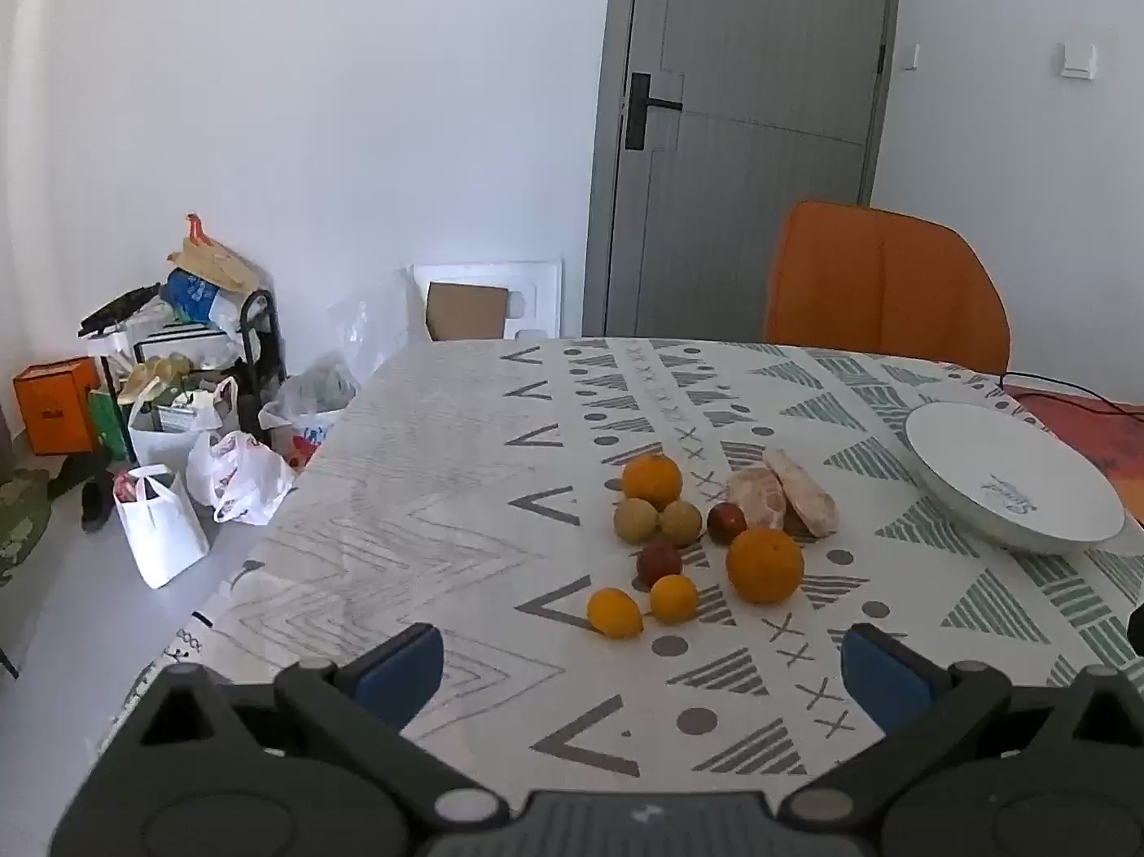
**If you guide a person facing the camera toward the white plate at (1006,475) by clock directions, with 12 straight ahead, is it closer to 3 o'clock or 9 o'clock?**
9 o'clock

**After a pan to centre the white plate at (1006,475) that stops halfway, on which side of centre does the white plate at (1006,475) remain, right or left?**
right

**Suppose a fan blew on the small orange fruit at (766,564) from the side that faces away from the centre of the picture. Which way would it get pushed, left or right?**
left

